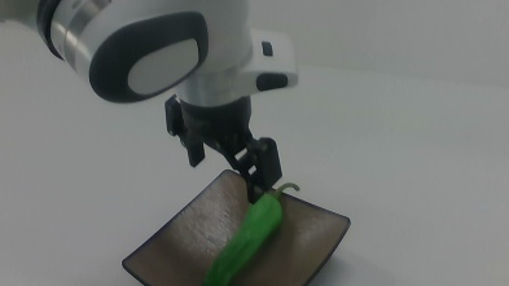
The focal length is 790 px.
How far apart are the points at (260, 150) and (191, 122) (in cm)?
7.9
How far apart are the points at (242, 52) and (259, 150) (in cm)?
12.1
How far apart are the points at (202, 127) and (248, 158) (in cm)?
7.8
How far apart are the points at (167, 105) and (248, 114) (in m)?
0.11
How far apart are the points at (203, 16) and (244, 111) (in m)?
0.15
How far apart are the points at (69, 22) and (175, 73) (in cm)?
10.0
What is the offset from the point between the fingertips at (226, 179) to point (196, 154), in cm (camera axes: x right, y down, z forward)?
-3.6, -2.8, 0.8
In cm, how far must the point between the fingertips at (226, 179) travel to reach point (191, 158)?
4.8
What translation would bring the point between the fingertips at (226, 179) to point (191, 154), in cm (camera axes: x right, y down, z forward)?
-4.1, -2.9, -0.1
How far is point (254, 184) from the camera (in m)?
0.86
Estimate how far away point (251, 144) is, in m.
0.83
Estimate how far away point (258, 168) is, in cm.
83.2
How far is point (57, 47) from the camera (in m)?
0.70
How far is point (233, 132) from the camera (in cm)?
82.0
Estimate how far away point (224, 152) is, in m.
0.85
